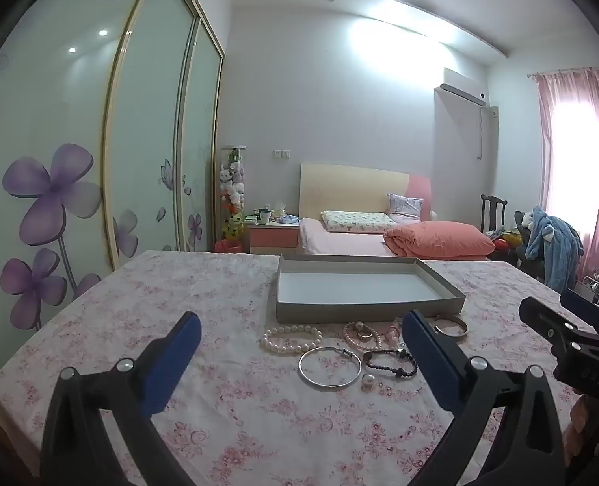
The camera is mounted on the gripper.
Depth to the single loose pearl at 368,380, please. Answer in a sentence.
From the viewpoint of this photo, the single loose pearl at 368,380 is 23.1 cm away.
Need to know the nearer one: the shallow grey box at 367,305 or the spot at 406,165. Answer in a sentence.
Of the spot at 406,165 and the shallow grey box at 367,305, the one nearer the lens is the shallow grey box at 367,305.
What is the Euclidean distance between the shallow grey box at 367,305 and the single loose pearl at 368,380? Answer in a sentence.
The shallow grey box at 367,305 and the single loose pearl at 368,380 sit about 12.1 cm from each other.
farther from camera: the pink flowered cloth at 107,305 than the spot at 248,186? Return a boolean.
false
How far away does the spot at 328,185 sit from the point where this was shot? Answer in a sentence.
In camera coordinates, the spot at 328,185 has a depth of 237.7 cm.
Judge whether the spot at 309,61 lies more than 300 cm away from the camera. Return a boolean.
false
